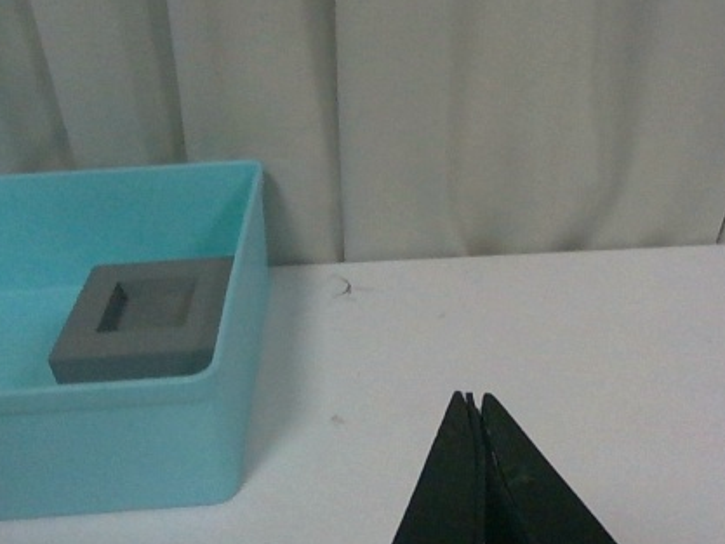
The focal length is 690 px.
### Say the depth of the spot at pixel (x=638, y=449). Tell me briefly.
About 16.0 inches from the camera.

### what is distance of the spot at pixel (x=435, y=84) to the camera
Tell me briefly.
18.7 inches or so.

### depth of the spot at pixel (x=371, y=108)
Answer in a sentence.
I'd estimate 19.2 inches.

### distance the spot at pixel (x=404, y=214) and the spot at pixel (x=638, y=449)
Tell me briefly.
approx 9.7 inches

